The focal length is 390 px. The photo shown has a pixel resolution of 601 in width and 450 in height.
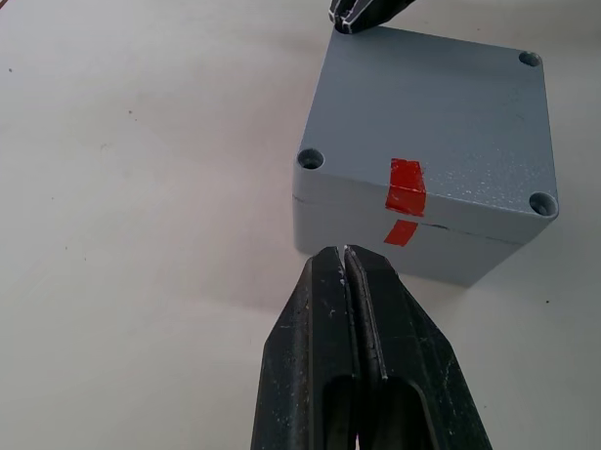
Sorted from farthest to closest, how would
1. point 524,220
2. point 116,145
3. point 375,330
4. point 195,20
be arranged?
point 195,20 → point 116,145 → point 524,220 → point 375,330

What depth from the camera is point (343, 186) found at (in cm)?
11.0

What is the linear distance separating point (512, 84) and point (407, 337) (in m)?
0.105

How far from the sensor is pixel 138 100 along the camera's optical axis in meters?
0.200

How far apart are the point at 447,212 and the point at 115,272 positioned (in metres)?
0.128

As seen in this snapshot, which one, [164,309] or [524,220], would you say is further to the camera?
[164,309]

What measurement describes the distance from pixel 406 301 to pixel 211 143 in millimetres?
143

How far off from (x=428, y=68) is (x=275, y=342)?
107mm

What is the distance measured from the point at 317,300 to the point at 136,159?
0.475 feet

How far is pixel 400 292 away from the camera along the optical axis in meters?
0.071

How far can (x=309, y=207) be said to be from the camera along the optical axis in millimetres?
123

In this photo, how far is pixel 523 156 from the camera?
0.366 ft

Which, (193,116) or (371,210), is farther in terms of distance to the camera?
(193,116)

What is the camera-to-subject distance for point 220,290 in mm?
151

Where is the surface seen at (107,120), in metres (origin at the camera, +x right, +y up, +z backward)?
(-0.097, 0.053, -0.193)

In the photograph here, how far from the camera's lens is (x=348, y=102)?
0.121 m

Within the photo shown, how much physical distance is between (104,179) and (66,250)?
3.6cm

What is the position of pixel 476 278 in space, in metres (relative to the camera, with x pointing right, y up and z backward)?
(0.066, -0.020, -0.141)

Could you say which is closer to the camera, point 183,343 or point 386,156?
point 386,156

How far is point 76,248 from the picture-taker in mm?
160

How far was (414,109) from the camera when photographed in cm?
11.9

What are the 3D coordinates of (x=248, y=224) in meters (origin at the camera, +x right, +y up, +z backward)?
(-0.022, 0.000, -0.165)

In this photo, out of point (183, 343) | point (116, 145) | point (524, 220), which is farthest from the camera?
point (116, 145)
